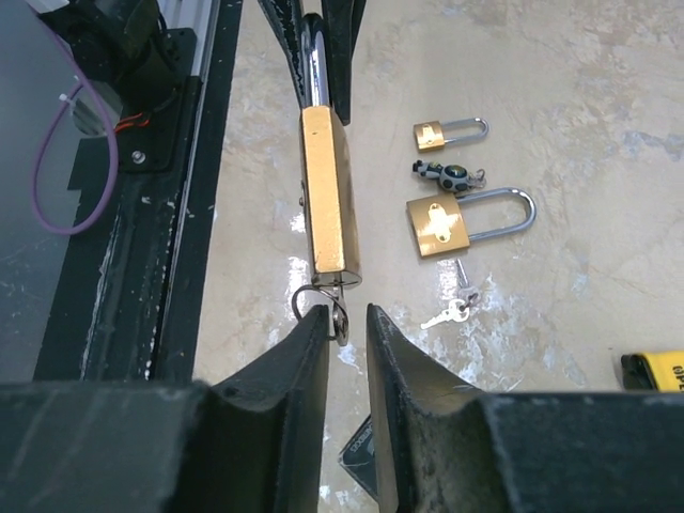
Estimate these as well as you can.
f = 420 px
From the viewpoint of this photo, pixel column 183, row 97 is 18.7 in away.
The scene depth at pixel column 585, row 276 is 14.4 in.
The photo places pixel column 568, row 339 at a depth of 13.8 in.
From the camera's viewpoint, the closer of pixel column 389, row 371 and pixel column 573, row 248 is pixel column 389, row 371.
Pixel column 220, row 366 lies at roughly 14.8 in from the camera.
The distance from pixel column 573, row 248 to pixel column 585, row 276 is 1.1 in.
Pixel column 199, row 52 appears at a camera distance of 19.8 in.
